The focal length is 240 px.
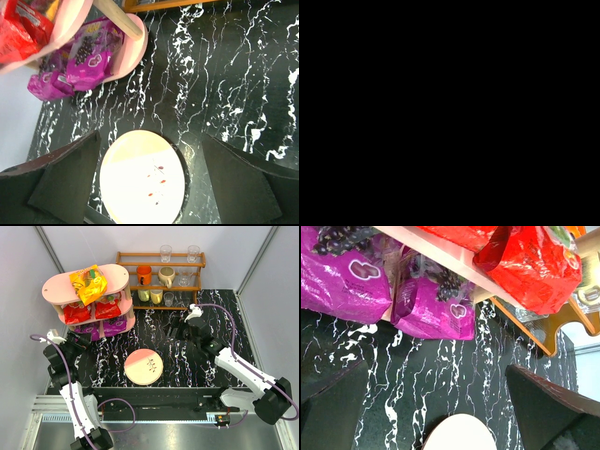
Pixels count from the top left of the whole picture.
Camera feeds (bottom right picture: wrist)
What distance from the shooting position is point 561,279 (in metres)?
0.25

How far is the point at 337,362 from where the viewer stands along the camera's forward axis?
0.31 m

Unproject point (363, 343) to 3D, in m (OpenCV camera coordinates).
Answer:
(-0.129, 0.008, 0.345)

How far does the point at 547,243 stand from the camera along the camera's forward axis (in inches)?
9.30

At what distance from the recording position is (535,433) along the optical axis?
10.8cm

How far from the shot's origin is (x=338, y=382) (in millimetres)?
99

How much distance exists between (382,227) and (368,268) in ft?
0.32

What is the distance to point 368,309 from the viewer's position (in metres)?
0.27

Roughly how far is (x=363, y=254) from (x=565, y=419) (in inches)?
10.46

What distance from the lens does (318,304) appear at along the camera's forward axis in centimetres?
24.1

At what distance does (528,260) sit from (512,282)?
0.02 m

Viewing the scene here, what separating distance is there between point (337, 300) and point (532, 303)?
0.694 feet

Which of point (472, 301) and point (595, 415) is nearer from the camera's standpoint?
point (595, 415)

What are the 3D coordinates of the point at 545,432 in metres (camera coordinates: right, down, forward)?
(0.039, 0.039, 0.098)

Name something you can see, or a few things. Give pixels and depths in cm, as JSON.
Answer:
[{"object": "purple bags", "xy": [325, 266], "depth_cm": 23.4}]

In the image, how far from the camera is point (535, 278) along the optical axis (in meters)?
0.23

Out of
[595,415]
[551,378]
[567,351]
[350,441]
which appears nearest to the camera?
[595,415]

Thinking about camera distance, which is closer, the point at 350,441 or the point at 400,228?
the point at 350,441
